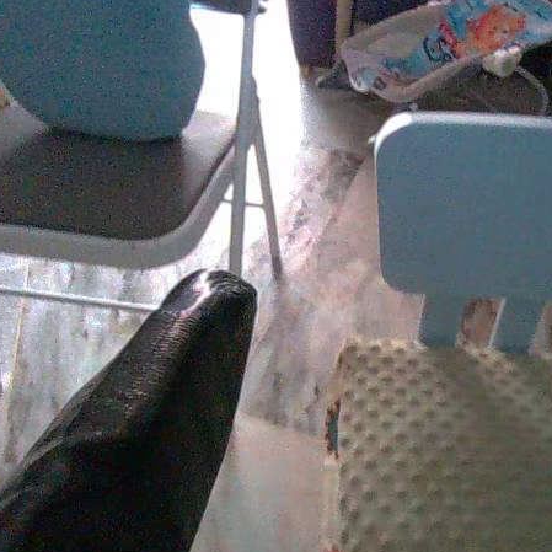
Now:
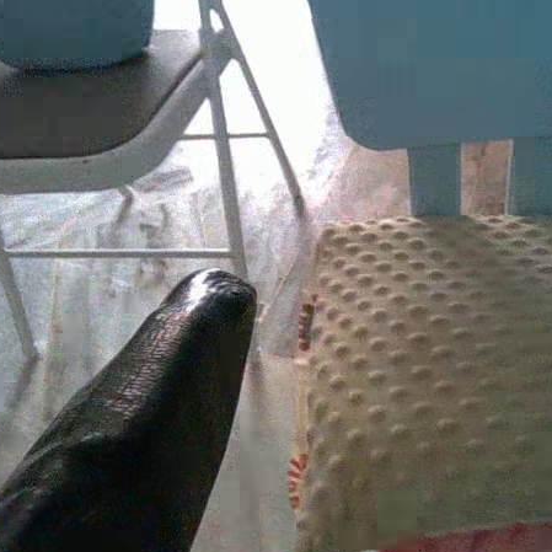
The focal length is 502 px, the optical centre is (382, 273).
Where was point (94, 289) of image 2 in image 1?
[65, 325]
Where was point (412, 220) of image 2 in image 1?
[420, 347]
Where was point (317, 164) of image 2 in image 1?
[296, 228]
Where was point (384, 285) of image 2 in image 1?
[401, 408]
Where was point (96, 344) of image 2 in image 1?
[64, 386]
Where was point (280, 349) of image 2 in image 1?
[252, 409]
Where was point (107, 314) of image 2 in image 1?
[78, 354]
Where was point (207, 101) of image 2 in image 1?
[231, 186]
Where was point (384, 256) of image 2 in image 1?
[400, 380]
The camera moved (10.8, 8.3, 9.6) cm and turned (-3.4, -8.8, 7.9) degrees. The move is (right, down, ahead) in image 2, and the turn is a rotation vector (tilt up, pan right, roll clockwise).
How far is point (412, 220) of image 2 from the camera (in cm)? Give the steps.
Same point in image 1: (420, 347)
Lens distortion: small
Without the rotation = (420, 347) rotated by (3.4, 8.8, -7.9) degrees = (506, 307)
Shift in x = 506 - 412 = 94 px
Pixels from centre = 506 - 382 = 124 px
Depth = (focal length * move right - pixels from centre * move ahead) / shift = (502 * 10.8 - 124 * 9.6) / 94 = (5421.6 - 1190.4) / 94 = 4231.2 / 94 = 45.0 cm
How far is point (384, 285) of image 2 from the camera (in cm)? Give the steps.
Same point in image 1: (401, 408)
Lens distortion: small
Without the rotation = (401, 408) rotated by (3.4, 8.8, -7.9) degrees = (495, 370)
Shift in x = 495 - 384 = 111 px
Pixels from centre = 495 - 382 = 113 px
Depth = (focal length * move right - pixels from centre * move ahead) / shift = (502 * 10.8 - 113 * 9.6) / 111 = (5421.6 - 1084.8) / 111 = 4336.8 / 111 = 39.1 cm
